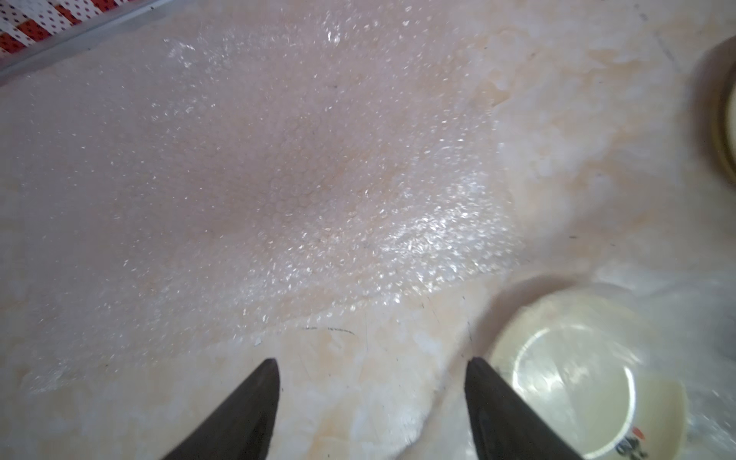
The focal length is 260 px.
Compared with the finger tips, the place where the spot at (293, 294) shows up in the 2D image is higher.
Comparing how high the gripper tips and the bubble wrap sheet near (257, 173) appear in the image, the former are lower.
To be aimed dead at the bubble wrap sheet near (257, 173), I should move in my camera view up.
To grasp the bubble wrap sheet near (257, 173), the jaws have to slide left.
